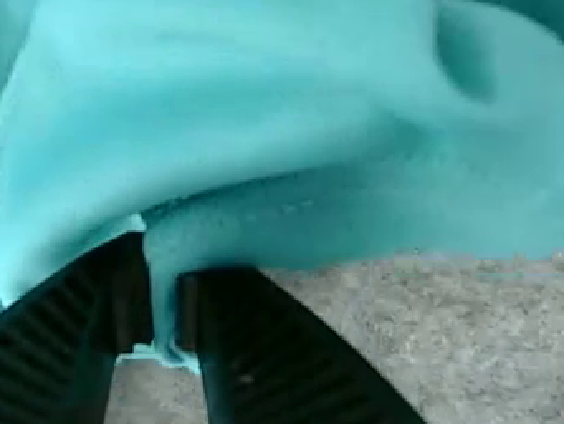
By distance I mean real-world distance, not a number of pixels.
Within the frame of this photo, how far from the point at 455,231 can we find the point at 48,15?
0.084 metres

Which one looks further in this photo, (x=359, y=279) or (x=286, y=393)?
(x=359, y=279)

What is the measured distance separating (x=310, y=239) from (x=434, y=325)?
0.161ft

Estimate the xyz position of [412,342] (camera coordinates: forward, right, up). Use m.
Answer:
(0.175, 0.028, -0.028)

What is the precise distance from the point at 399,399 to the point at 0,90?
0.095 metres

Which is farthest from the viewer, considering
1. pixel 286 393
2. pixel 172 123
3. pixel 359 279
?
pixel 359 279

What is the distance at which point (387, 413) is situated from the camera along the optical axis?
0.302 feet

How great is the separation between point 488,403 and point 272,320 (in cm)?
9.2

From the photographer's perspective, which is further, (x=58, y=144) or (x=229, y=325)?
(x=58, y=144)

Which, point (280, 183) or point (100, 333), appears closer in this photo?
point (100, 333)

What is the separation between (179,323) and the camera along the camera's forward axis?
0.126 meters

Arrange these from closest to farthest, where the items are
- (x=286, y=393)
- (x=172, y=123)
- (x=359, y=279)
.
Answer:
(x=286, y=393), (x=172, y=123), (x=359, y=279)

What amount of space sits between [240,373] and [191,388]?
0.081 m

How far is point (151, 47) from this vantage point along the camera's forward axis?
126 millimetres

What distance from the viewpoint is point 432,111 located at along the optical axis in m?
0.130

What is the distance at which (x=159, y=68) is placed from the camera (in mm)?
127

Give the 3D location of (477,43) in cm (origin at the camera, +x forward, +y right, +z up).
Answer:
(13.0, 3.3, 2.8)

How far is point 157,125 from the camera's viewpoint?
0.426ft

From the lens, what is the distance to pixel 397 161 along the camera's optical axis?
0.136 m

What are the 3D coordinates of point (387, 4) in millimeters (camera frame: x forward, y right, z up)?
(122, 17, 34)

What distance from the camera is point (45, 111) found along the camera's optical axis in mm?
135

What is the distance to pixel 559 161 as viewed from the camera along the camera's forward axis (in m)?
0.138
